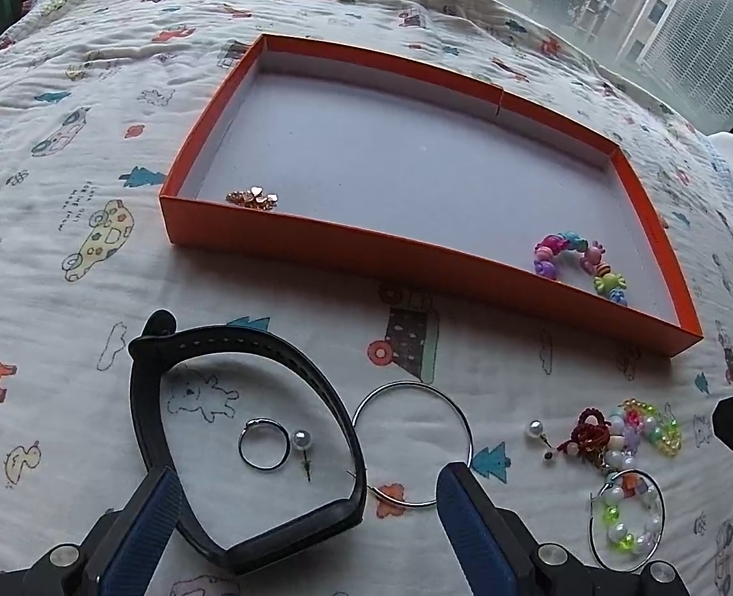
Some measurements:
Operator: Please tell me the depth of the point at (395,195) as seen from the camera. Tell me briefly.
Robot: Approximately 0.225 m.
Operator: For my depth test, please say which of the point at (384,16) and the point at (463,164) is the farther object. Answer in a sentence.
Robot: The point at (384,16) is the farther one.
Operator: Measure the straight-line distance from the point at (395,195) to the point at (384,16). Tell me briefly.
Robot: Straight line: 0.306 m.
